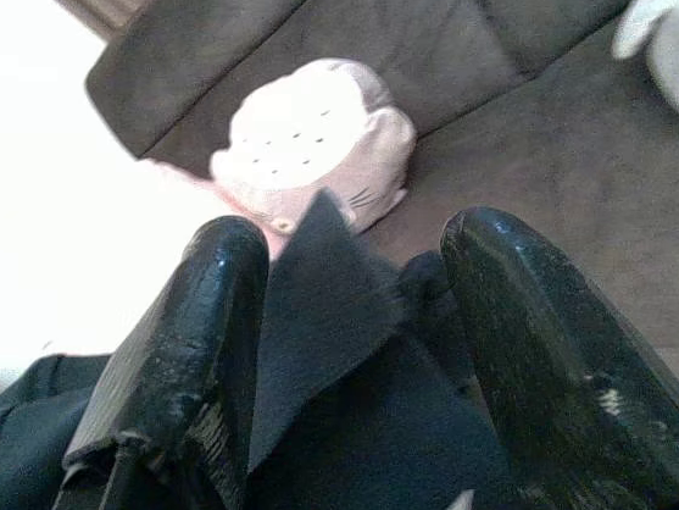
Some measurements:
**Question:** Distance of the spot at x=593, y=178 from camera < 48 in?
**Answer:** yes

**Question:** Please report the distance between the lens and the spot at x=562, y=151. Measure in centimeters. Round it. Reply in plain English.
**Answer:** The range from the camera to the spot at x=562, y=151 is 66 cm.

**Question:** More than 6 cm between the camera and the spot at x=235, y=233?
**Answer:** yes

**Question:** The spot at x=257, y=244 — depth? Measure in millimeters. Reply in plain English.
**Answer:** The camera is separated from the spot at x=257, y=244 by 87 mm.

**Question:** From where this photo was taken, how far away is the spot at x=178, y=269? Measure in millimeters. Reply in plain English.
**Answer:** Measured from the camera, the spot at x=178, y=269 is 73 mm away.

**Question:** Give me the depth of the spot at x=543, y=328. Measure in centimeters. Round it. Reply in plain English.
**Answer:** The estimated depth of the spot at x=543, y=328 from the camera is 6 cm.

